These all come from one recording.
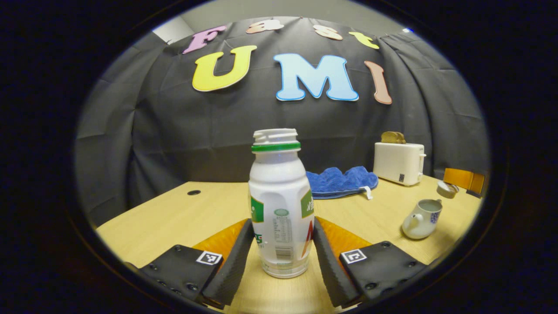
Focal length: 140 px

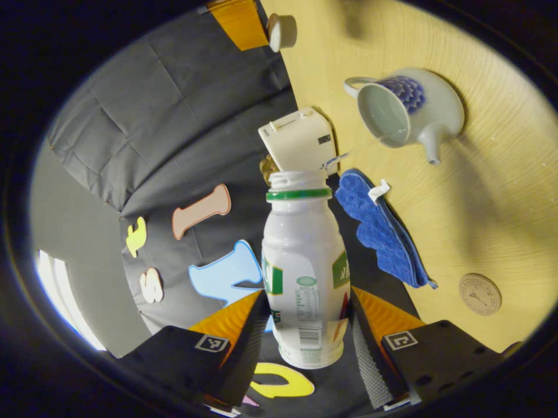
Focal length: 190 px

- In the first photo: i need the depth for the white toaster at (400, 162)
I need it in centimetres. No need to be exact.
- That's 38 cm.
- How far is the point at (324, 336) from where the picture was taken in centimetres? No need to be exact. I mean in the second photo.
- Estimated at 9 cm.
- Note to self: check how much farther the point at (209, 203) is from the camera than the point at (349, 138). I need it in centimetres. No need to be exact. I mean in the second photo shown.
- 35 cm more distance.
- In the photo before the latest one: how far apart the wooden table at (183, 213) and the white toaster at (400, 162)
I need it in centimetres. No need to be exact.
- roughly 76 cm
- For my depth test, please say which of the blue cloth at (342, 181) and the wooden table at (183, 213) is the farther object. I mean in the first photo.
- Looks like the blue cloth.
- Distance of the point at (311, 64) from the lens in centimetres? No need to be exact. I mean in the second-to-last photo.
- 51 cm from the camera.
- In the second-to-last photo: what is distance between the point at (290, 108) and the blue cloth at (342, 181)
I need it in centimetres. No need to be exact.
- Straight line: 38 cm.
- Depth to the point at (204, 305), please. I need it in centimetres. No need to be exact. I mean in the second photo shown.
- About 59 cm.
